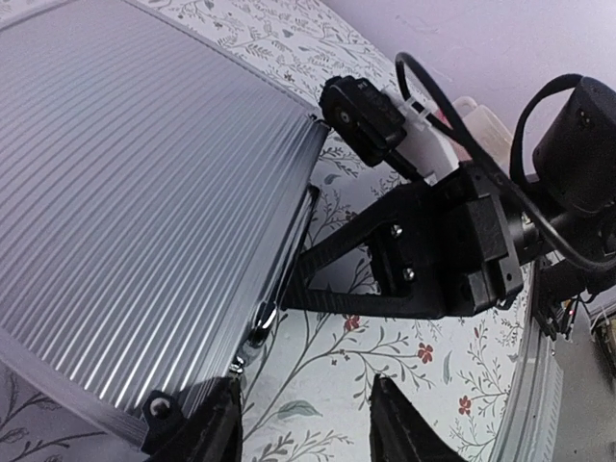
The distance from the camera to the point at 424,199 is 147 mm.
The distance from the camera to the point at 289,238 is 140 mm.
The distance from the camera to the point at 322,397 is 168 mm.
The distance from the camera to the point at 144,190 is 110 mm.
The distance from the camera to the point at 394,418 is 68 mm.
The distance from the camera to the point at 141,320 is 87 mm.
